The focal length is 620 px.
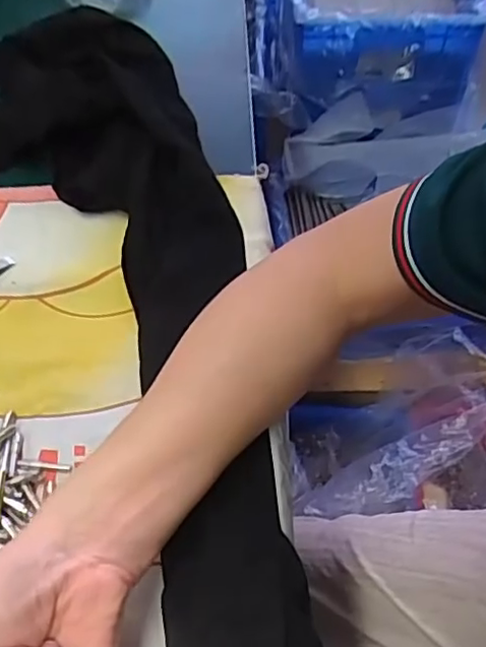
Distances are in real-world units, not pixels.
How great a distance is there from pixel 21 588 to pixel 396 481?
63.6 centimetres

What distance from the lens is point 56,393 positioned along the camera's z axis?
36.6 cm

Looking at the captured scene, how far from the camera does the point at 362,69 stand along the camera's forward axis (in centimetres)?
100.8

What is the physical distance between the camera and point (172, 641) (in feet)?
0.906

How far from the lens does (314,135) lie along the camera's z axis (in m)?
1.062

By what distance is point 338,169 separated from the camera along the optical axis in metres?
1.079

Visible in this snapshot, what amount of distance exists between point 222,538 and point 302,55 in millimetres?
830

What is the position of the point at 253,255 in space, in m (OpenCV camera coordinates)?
(0.008, -0.045, 0.423)

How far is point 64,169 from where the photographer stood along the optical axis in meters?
0.457

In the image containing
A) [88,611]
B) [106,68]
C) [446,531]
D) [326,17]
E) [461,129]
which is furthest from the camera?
[461,129]

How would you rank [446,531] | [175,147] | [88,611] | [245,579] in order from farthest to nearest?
[446,531], [175,147], [245,579], [88,611]

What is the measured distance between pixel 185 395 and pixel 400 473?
0.575 metres

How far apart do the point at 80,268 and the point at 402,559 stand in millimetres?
371

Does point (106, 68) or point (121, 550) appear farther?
point (106, 68)

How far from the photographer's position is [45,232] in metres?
0.439

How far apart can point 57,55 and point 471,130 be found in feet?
2.552

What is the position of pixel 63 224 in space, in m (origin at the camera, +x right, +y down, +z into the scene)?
(-0.124, -0.067, 0.441)

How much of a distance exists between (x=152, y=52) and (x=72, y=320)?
0.789 ft

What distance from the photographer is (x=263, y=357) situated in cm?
31.0

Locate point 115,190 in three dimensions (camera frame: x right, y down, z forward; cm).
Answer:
(-8.6, -8.9, 43.3)

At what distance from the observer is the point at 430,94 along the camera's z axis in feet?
3.343

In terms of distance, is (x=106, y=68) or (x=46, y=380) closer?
(x=46, y=380)
